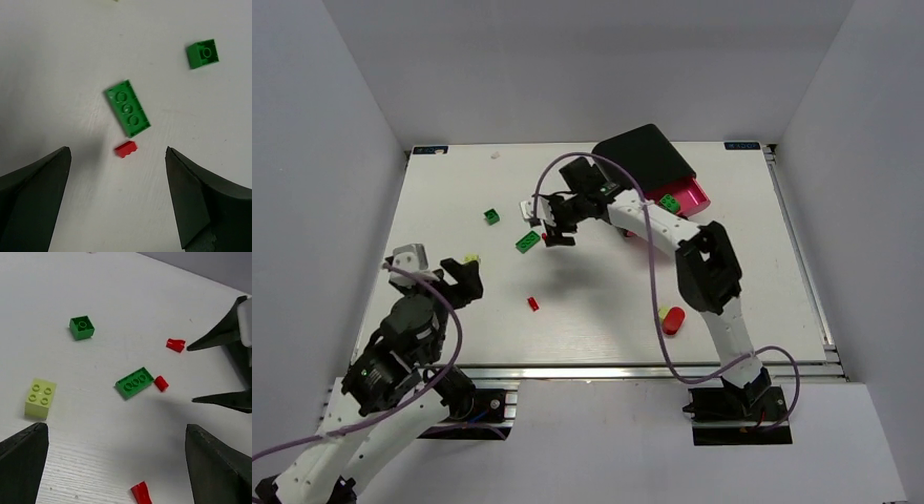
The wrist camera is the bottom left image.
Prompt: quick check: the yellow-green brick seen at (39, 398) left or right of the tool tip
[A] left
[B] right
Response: A

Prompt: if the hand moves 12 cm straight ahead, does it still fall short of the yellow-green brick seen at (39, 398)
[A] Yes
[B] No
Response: A

